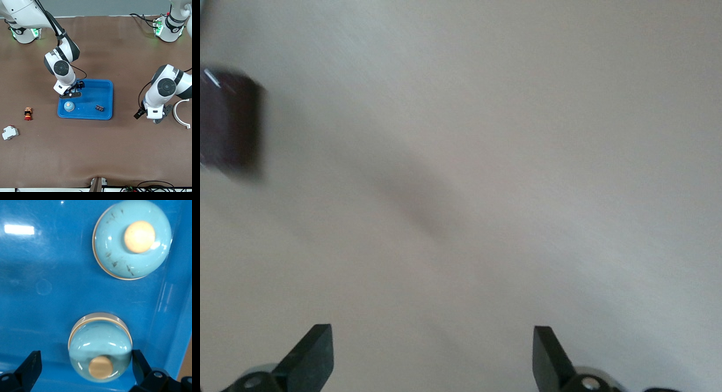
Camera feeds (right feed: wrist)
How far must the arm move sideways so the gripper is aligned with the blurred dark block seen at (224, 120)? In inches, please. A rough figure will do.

Approximately 5 in to the left.

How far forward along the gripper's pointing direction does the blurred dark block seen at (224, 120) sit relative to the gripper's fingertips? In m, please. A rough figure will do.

About 0.06 m along the axis.

